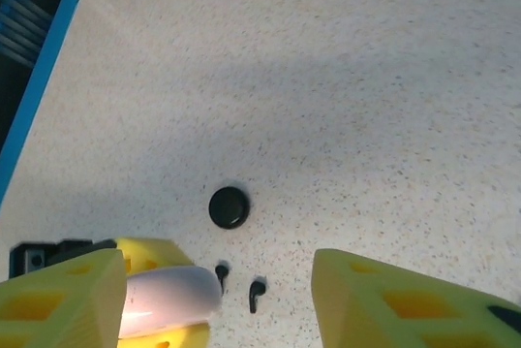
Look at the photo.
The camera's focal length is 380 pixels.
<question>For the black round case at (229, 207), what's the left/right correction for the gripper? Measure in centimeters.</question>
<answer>I'd say 1.7 centimeters to the right.</answer>
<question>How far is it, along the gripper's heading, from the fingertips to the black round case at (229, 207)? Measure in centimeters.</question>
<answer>27.6 centimeters more.</answer>
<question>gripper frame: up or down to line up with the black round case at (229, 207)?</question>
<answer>Move the gripper down.</answer>
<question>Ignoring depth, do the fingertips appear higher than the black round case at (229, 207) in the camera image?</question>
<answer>No.</answer>
